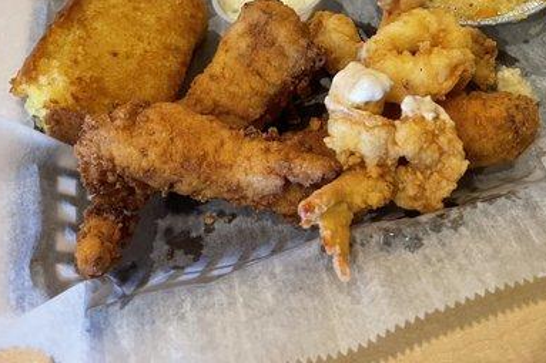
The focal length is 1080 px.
Q1. Before I pick it up, is the fried shrimp at (x=381, y=160) wider than 7 centimetres? Format: JSON
A1. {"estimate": false}

Q2. Report the depth value at the fried shrimp at (x=381, y=160). In cm, please. Format: JSON
A2. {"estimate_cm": 40.5}

